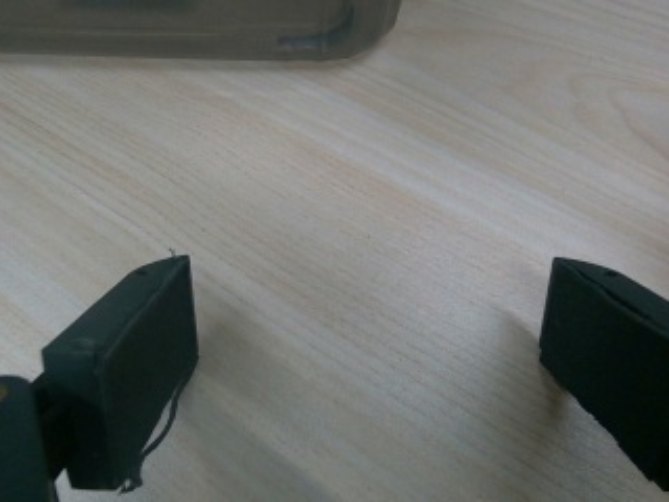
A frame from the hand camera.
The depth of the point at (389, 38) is 15.6 cm.
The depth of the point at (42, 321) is 10.6 cm.
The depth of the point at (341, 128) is 13.6 cm.
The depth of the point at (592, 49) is 15.5 cm.
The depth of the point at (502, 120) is 13.8 cm.
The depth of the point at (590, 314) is 7.6 cm.
